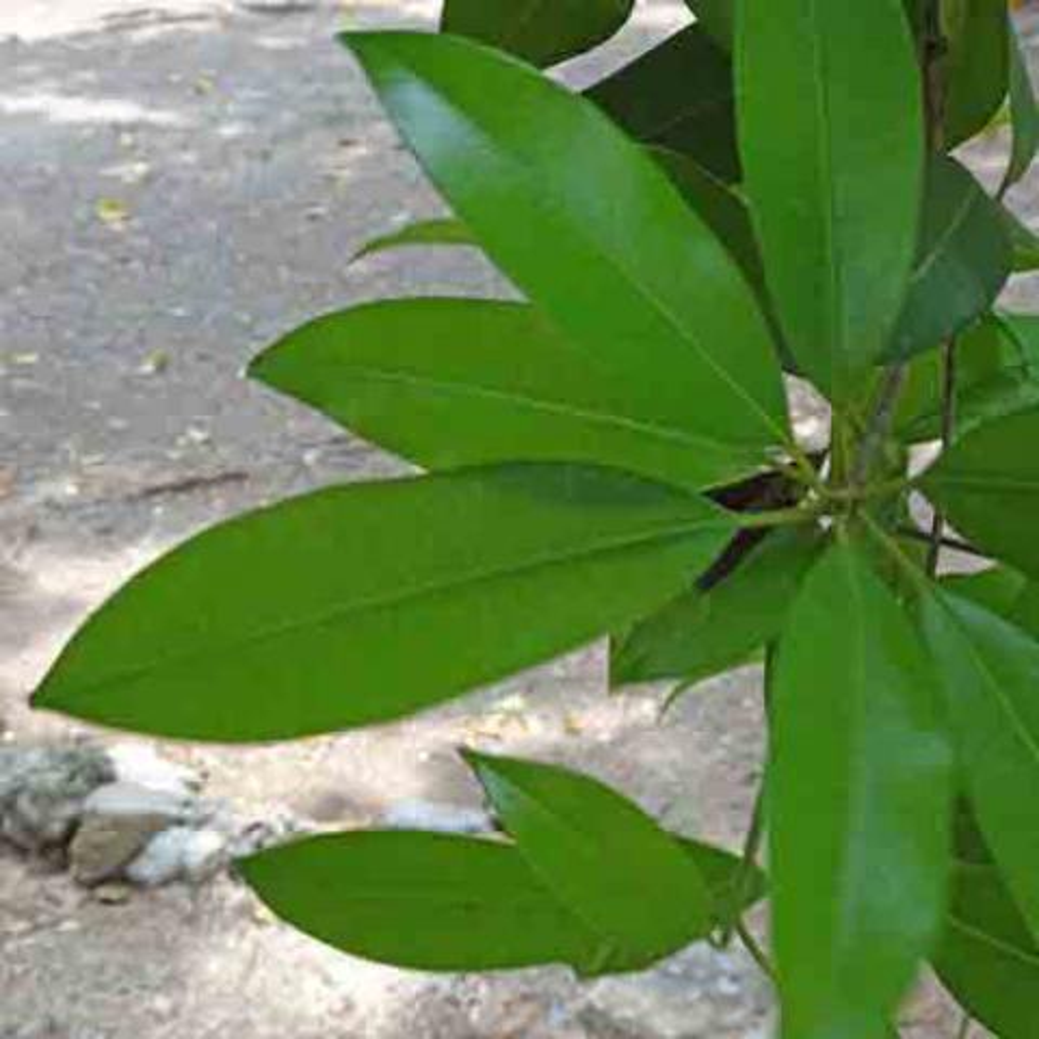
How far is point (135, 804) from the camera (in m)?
2.521
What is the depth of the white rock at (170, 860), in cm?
249.6
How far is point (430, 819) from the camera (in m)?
2.500
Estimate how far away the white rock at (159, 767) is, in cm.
264.1
